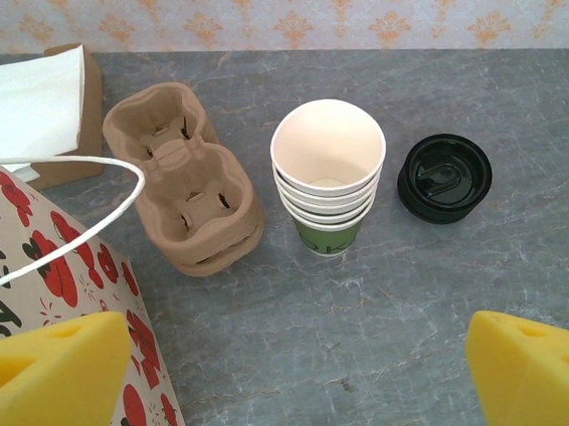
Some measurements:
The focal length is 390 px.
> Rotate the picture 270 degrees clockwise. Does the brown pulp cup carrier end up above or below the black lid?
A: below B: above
A
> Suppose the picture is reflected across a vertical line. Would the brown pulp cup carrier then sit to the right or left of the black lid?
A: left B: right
B
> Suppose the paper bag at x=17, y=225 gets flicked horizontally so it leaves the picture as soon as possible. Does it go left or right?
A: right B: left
B
